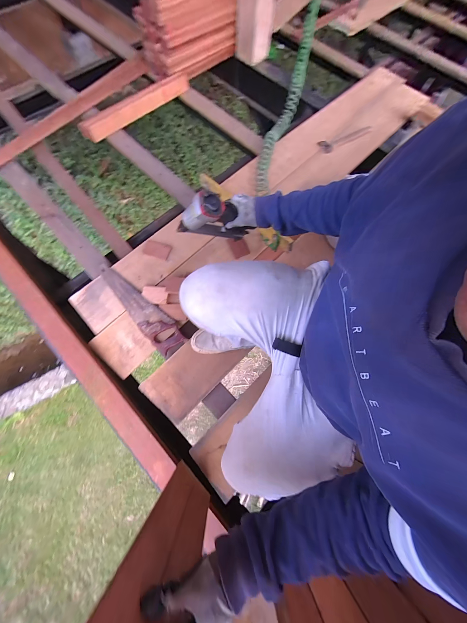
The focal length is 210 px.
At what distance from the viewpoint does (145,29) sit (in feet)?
3.776

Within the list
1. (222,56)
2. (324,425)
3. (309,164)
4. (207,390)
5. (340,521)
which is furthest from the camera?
(222,56)

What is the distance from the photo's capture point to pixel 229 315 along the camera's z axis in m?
0.361

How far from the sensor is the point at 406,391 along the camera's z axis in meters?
0.206

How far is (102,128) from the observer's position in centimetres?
119.9

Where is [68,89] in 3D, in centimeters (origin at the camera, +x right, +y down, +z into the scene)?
(-103.0, -138.4, 133.2)

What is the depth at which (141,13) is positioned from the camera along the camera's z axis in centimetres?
108.3

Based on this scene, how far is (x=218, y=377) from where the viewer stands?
0.757 metres

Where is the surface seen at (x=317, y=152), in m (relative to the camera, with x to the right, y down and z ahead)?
(0.453, -0.857, 1.150)

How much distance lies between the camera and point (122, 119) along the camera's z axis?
124.5cm

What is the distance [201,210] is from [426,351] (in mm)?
429

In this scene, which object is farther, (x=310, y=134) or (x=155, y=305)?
(x=310, y=134)

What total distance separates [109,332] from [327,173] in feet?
4.419

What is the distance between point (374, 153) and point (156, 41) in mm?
1385

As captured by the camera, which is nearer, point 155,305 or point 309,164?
point 155,305

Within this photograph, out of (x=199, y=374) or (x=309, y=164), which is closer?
(x=199, y=374)

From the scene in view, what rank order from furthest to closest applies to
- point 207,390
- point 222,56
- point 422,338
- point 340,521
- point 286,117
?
point 222,56
point 286,117
point 207,390
point 340,521
point 422,338

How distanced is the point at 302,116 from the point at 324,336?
5.217 feet

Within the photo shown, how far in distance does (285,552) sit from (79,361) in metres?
0.783

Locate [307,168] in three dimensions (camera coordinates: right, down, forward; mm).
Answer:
(397, -762, 1139)

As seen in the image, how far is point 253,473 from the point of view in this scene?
44.9 centimetres

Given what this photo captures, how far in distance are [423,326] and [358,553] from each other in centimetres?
32.8

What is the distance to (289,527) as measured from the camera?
12.40 inches
